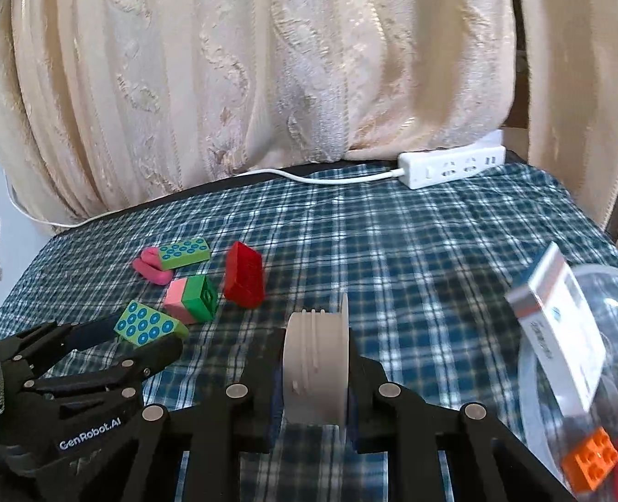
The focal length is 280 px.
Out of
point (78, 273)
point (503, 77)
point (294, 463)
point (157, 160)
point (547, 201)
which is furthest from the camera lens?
point (157, 160)

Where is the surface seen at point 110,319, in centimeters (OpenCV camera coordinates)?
(-15.1, 5.0, 17.2)

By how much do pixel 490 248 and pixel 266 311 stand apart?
0.744ft

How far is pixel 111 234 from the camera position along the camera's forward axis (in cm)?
45.8

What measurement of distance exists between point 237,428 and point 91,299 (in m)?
0.38

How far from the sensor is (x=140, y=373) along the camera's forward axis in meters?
0.12

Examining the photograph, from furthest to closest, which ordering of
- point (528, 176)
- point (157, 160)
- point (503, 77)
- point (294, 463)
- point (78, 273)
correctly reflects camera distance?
point (157, 160) > point (78, 273) > point (528, 176) > point (503, 77) > point (294, 463)

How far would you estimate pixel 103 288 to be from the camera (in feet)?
1.06

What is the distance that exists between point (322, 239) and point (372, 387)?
0.23 metres

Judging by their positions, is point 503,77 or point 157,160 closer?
point 503,77

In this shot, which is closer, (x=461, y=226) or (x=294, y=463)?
(x=294, y=463)

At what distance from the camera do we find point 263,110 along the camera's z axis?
0.38 metres

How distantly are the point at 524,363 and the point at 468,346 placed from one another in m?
0.05

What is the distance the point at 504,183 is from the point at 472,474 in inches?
16.34

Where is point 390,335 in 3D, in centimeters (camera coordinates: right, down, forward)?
(6.0, 6.2, 19.7)

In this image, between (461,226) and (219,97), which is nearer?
(461,226)

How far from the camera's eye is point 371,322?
0.21 metres

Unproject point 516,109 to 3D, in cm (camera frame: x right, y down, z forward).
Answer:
(37.5, -26.6, 36.6)

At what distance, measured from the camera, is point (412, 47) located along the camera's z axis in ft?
1.08

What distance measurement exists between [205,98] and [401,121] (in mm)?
318

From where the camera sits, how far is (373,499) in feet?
0.36

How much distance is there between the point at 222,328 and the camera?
23.4cm

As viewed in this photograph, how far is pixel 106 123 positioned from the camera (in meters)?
0.40
